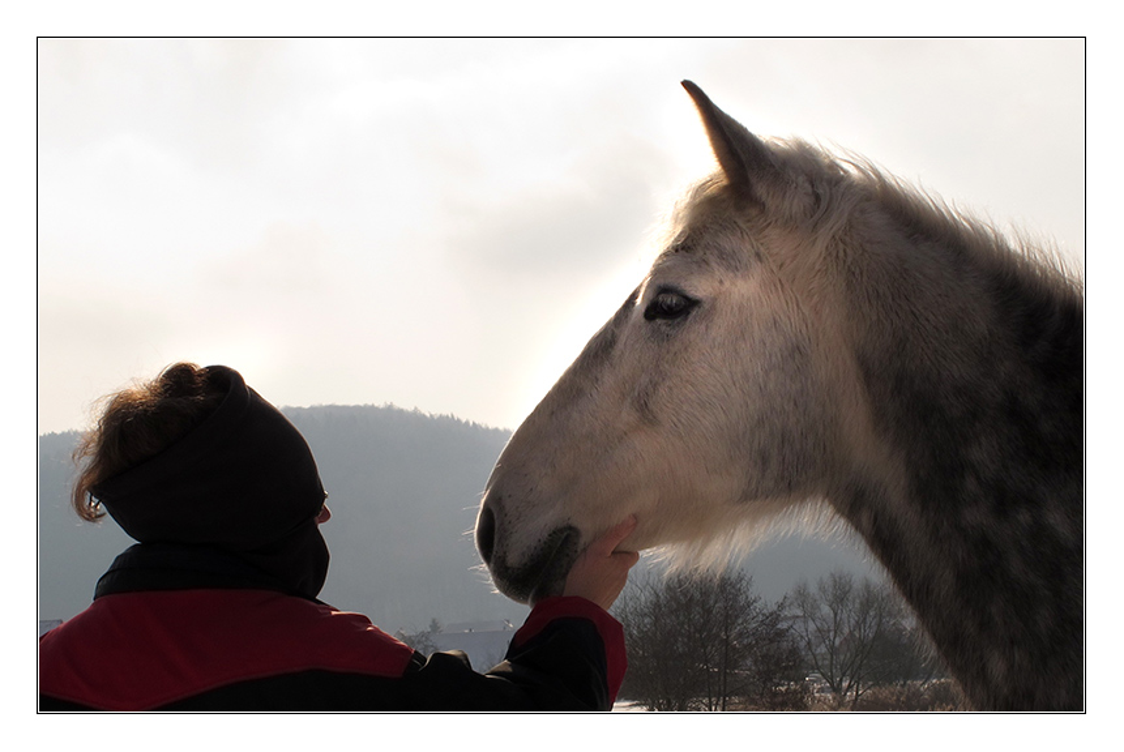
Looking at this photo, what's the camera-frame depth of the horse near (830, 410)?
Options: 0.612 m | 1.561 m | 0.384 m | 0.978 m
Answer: 0.978 m
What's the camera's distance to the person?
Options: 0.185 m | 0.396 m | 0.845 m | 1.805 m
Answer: 0.845 m
